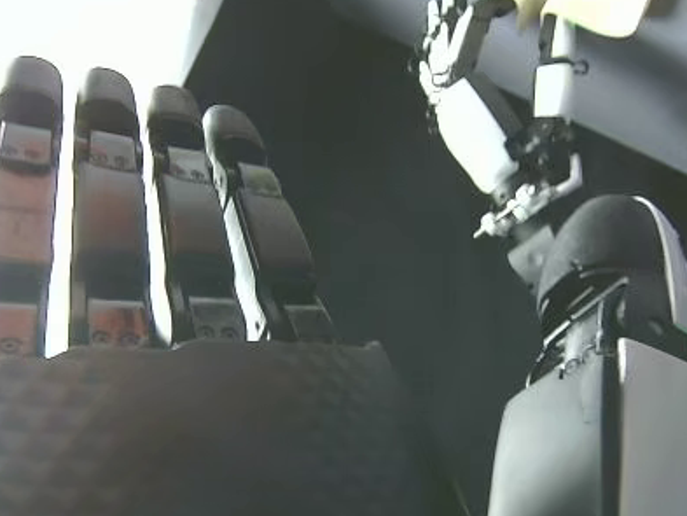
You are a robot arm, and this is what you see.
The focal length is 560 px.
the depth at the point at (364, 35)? It's about 0.79 m away.
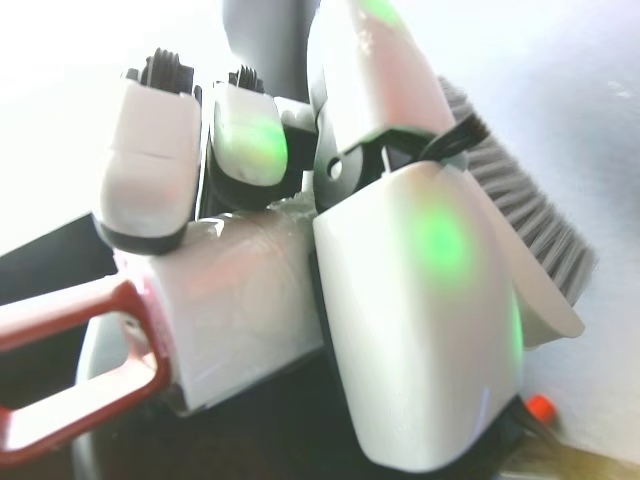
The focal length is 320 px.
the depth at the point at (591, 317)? It's about 0.23 m away.
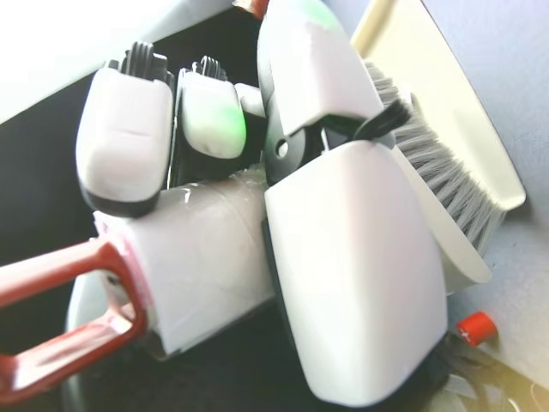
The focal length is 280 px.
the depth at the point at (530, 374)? It's about 0.26 m away.
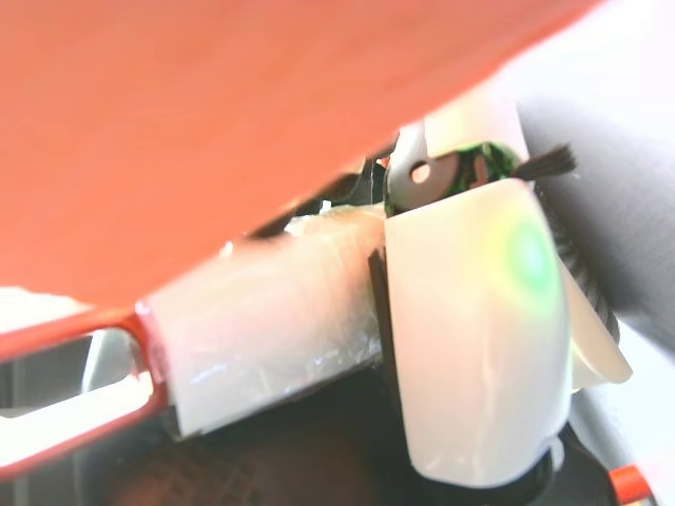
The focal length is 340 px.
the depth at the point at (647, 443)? It's about 0.23 m away.
